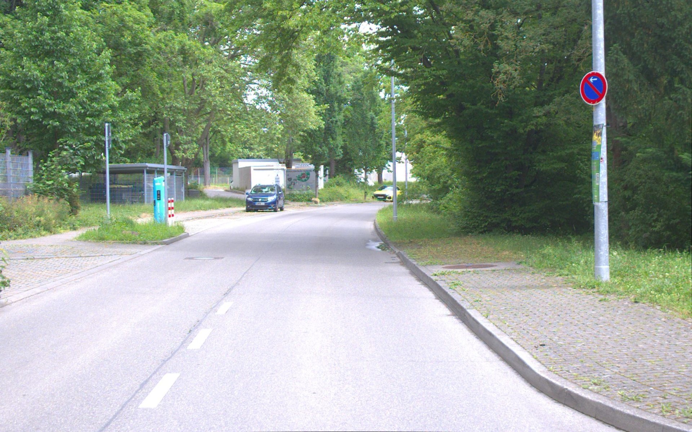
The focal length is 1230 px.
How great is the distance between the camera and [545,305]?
1398cm

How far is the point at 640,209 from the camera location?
24255 mm

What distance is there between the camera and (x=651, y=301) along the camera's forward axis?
13.3m

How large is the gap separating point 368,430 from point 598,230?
954 inches

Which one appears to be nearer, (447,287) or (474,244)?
(447,287)

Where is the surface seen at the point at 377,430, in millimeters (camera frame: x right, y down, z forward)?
(212, 1378, 7827)

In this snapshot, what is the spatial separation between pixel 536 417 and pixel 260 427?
1.91m

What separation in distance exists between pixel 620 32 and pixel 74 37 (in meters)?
23.4

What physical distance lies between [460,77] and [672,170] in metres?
11.1

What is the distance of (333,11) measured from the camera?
31957 millimetres

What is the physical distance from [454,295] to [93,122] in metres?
25.2

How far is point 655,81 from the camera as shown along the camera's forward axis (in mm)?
19193

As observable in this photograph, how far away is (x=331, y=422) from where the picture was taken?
26.7 ft

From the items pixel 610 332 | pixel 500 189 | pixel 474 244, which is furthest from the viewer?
pixel 500 189

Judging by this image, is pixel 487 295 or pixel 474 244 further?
pixel 474 244

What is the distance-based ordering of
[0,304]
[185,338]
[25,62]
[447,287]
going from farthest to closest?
1. [25,62]
2. [447,287]
3. [0,304]
4. [185,338]

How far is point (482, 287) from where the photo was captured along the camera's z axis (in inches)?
649

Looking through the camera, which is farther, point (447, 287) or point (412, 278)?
point (412, 278)

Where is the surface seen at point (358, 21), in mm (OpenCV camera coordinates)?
(362, -4710, 30817)

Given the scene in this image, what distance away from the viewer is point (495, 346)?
38.7ft

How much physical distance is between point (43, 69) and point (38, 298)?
903 inches

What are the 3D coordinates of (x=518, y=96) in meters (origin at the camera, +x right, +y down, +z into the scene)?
(4.08, -2.66, 28.74)

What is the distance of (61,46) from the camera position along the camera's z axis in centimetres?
3871
